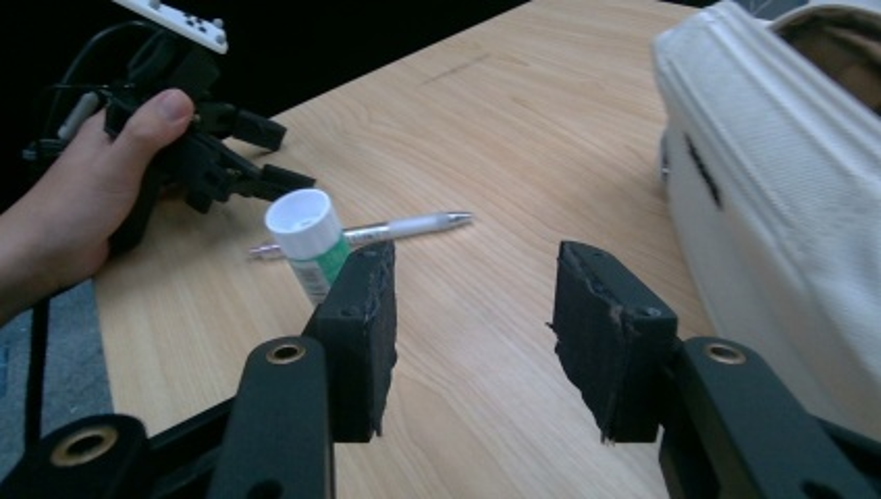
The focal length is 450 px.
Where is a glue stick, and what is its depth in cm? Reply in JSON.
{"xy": [304, 225], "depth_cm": 16.2}
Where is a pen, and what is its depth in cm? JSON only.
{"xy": [433, 223], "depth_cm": 28.6}
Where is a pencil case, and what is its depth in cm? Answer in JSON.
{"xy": [769, 159], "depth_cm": 14.1}
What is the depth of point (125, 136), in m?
0.257
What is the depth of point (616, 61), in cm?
41.2
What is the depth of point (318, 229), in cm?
16.4
